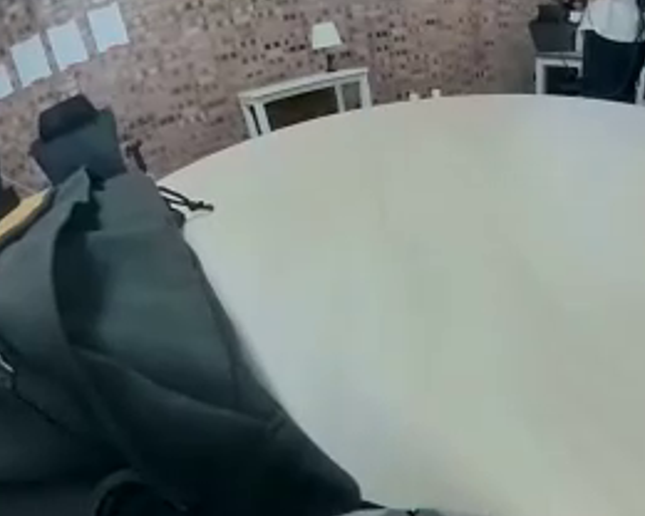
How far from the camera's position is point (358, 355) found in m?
0.196

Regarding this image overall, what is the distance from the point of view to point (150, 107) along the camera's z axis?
2.723 m

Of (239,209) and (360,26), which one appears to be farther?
(360,26)

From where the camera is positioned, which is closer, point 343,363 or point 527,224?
point 343,363

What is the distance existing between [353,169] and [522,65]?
4.401 metres

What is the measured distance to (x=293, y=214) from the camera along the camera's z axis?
0.393 meters

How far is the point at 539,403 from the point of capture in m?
0.139

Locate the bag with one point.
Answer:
(137, 353)

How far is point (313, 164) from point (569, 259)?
387 millimetres

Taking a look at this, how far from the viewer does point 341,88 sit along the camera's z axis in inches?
123.28

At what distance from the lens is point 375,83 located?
3264mm

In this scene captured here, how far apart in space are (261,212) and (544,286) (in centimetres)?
30.6

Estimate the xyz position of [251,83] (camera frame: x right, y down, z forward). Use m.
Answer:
(-0.577, -1.359, 2.919)

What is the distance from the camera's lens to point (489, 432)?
13.5cm

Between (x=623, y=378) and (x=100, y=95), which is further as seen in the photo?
(x=100, y=95)

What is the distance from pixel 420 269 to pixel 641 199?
8.89 inches

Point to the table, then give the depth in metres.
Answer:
[609, 306], 0.173 metres

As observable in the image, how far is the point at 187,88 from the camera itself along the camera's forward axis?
277.1 centimetres

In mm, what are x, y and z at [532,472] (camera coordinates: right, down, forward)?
(79, 83, 113)
